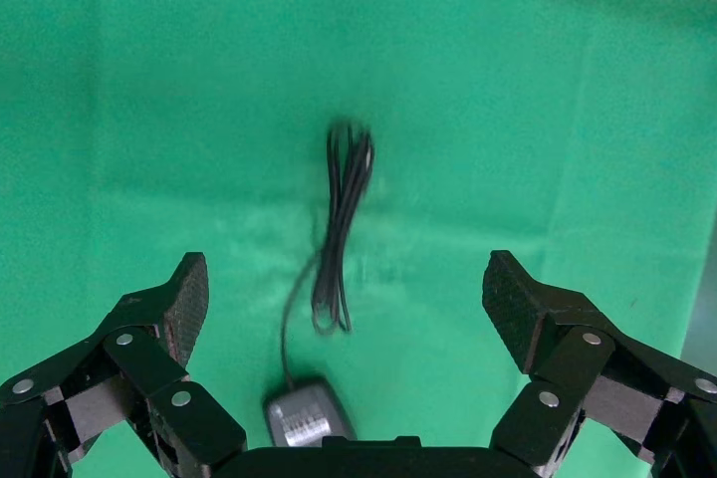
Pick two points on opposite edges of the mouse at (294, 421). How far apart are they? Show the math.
Actual span ≈ 5.0 cm
Edge pixels: (269, 429), (340, 408)
Span in pixels = √((340 - 269)² + (429 - 408)²) = 74 px
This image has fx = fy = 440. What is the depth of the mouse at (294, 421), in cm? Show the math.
Distance = focal length × actual span / span in pixels = 440 × 5.0 / 74 = 29.7 cm
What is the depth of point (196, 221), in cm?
27.8
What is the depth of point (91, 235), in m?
0.269
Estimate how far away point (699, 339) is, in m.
0.360
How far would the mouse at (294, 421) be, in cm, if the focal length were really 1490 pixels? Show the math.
Distance = focal length × actual span / span in pixels = 1490 × 5.0 / 74 = 100.7 cm
